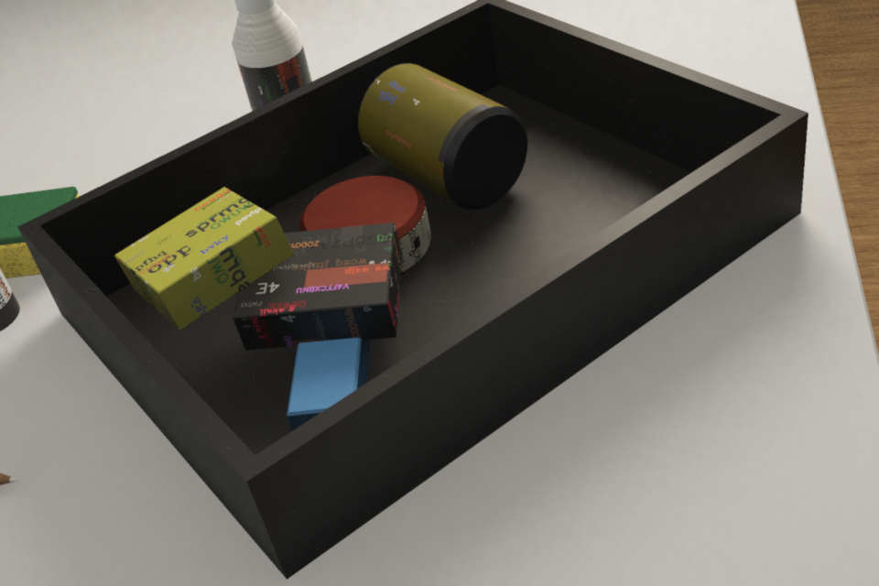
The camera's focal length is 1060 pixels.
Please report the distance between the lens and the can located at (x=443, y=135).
70.1 cm from the camera.

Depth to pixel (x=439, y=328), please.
Around 65.3 cm.

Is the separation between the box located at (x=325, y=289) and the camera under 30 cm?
No

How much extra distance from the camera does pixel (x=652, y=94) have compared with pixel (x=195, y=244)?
It's 11.7 cm deeper.

